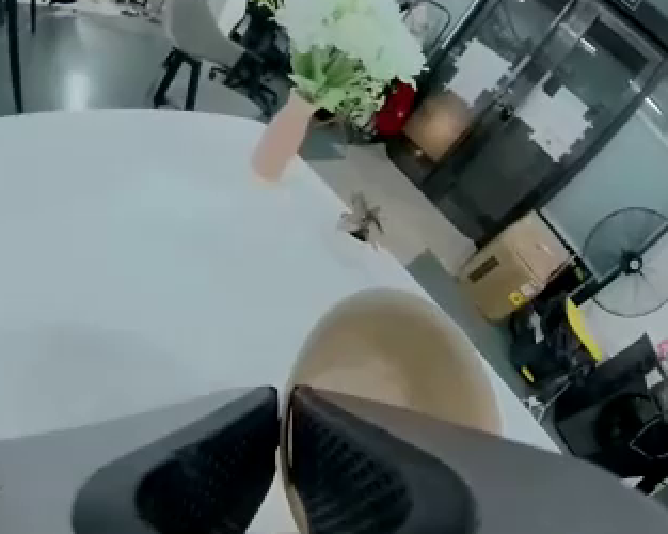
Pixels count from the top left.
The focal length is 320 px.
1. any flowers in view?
yes, there are
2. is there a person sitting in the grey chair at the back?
No, the chair is empty.
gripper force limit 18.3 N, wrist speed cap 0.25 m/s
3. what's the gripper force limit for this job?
The gripper force limit is 18.3 N.
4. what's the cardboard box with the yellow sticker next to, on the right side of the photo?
It's next to a round fan.
5. Which one is more distant from the lens: pixel (562, 58) or the table at (65, 255)?
pixel (562, 58)
